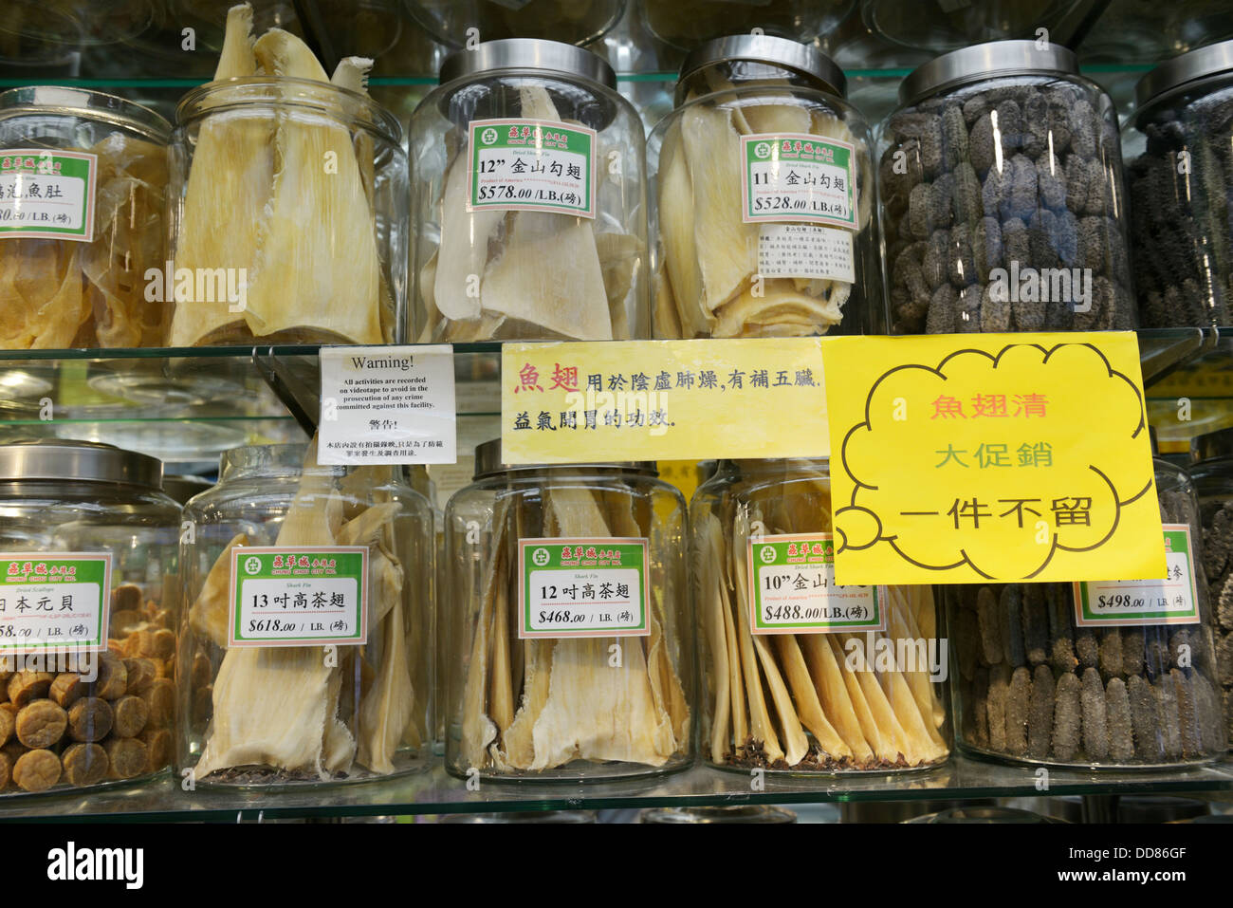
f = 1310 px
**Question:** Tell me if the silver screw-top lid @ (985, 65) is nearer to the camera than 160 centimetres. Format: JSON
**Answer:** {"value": true}

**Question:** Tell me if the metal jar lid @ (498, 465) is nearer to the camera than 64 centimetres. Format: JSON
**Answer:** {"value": false}

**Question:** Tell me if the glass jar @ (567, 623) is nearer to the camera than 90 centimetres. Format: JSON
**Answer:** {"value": false}

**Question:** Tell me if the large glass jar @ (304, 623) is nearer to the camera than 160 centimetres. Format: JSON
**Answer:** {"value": true}

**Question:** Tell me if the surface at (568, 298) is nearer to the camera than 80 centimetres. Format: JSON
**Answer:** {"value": false}

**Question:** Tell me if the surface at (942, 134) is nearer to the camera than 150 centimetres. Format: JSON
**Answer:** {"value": true}

